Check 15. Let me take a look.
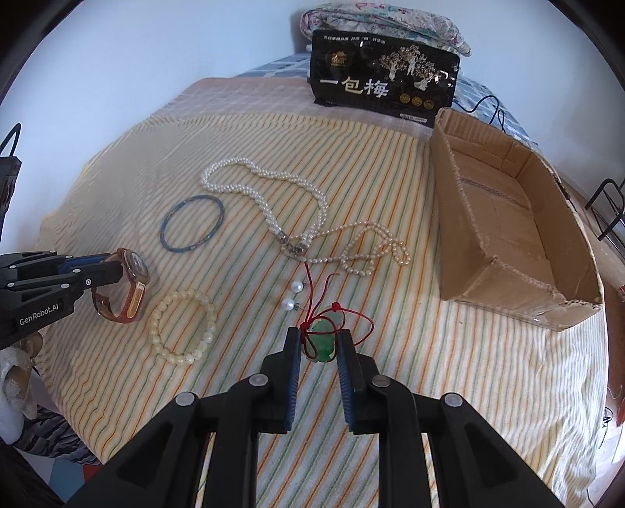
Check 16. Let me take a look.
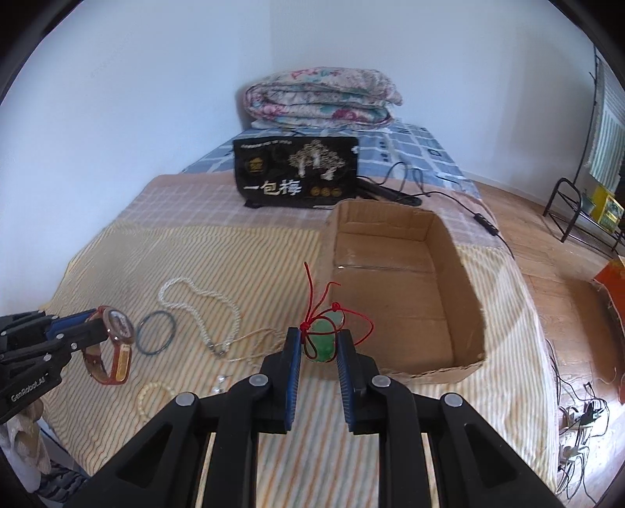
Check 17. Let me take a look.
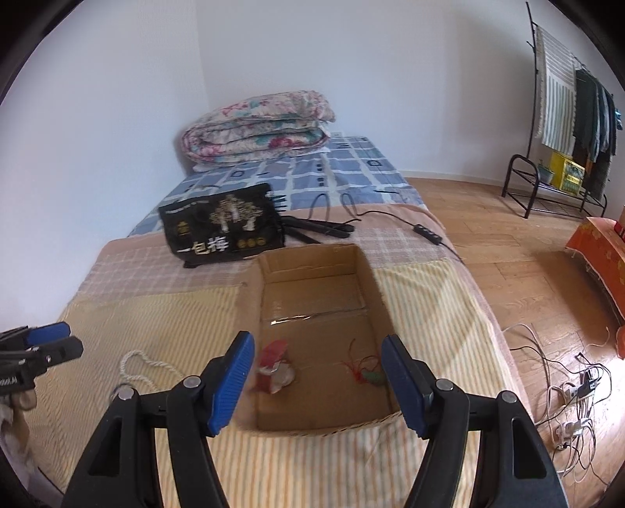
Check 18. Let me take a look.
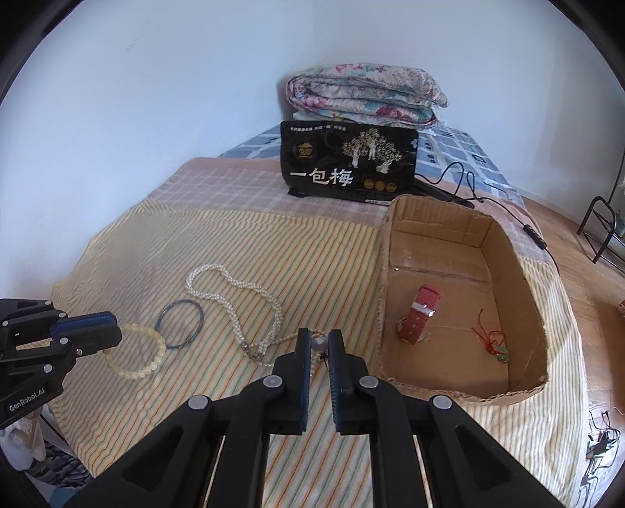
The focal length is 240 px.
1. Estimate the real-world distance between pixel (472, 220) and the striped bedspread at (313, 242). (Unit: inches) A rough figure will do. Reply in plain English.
Roughly 10 inches in a straight line.
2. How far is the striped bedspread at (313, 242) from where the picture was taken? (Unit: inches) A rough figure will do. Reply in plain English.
Estimated at 13 inches.
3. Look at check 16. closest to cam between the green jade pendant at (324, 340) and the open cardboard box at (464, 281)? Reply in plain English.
Pretty sure it's the green jade pendant.
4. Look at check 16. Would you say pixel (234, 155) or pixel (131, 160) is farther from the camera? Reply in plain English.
Looks like pixel (131, 160).
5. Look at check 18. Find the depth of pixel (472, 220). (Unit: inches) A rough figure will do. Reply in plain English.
About 12 inches.
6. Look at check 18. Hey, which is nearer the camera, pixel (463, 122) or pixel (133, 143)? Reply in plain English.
It looks like pixel (133, 143) is nearer.
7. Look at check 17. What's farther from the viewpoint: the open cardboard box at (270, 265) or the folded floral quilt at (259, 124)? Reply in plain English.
The folded floral quilt, it's more distant.
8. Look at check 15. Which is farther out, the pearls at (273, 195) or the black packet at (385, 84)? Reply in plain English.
I think the black packet.
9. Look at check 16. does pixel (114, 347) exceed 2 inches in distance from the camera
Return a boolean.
true
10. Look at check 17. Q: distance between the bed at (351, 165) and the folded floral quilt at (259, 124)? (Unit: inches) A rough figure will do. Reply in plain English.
19 inches or so.
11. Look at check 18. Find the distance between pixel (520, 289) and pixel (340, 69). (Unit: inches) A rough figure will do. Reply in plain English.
Just about 43 inches.
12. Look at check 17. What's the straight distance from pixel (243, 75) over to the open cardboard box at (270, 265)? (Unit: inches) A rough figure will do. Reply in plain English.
Somewhere around 58 inches.
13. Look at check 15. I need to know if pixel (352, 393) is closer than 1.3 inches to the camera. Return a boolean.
false
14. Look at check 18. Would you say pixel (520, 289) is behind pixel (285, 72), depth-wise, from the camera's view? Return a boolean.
false
